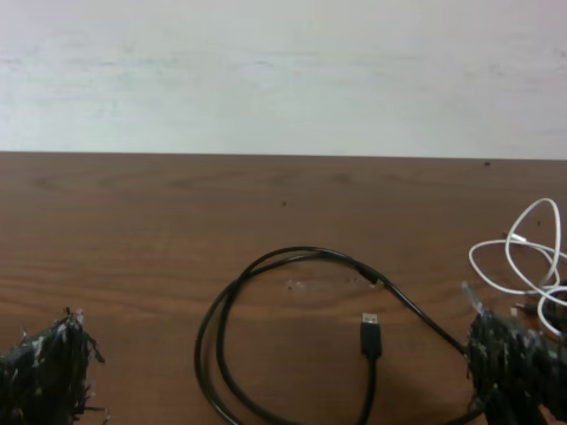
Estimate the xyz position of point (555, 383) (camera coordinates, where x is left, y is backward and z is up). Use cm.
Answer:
(-4.7, -6.8, -3.0)

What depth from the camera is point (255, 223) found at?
443 mm

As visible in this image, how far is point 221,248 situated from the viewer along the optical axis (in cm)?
40.1

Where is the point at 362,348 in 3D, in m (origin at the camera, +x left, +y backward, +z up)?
(-0.060, -0.298, -0.105)

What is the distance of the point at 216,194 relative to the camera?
0.50 m

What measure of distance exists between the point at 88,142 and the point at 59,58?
12.5 centimetres

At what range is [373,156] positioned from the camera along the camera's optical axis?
624 millimetres

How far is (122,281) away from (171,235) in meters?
0.08

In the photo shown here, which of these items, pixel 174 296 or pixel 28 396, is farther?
pixel 174 296

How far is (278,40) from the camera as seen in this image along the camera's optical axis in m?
0.53

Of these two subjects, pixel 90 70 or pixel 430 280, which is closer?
pixel 430 280

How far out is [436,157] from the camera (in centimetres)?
63.0

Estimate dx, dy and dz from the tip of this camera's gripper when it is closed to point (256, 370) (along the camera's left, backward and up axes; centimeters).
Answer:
(1.6, -18.4, -8.1)

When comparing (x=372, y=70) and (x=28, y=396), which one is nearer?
(x=28, y=396)

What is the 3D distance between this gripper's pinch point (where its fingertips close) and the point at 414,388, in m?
0.22

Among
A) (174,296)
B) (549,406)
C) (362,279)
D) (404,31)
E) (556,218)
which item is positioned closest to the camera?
(549,406)

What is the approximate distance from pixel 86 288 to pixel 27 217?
0.16 metres

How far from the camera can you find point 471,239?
0.43 m

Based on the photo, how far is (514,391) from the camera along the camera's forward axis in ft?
0.24

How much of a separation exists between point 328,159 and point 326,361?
0.38m

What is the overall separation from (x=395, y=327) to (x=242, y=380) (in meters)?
0.13

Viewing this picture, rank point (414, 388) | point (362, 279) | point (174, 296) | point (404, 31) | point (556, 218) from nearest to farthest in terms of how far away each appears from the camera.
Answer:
point (414, 388), point (174, 296), point (362, 279), point (556, 218), point (404, 31)

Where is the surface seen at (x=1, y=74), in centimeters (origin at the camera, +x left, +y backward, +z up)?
(40.7, -53.3, 19.9)

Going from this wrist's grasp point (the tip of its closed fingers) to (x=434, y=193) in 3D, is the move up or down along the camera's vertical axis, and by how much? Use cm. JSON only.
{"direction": "up", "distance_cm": 6.1}

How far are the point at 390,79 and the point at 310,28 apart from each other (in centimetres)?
13.9

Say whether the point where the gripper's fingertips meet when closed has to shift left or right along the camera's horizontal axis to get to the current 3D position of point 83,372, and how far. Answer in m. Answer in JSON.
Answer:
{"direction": "left", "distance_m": 0.046}

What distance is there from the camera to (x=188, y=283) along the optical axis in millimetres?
353
